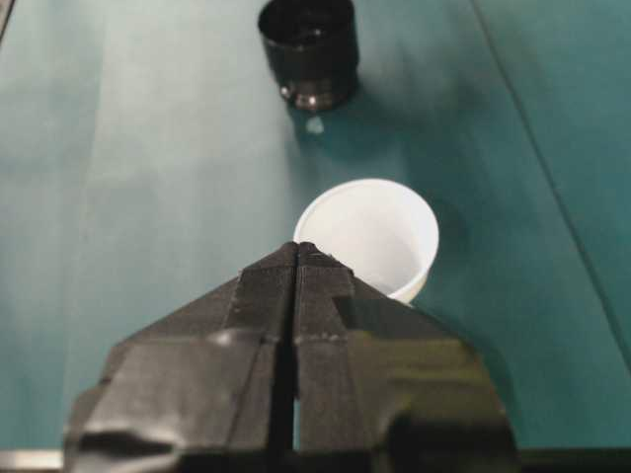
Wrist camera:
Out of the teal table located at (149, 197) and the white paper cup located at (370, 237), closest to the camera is the white paper cup.
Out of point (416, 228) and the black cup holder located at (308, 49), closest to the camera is point (416, 228).
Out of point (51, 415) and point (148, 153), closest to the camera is point (51, 415).
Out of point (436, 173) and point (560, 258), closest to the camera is point (560, 258).
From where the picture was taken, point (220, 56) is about 56.7 centimeters away.
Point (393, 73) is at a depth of 51.2 centimeters.
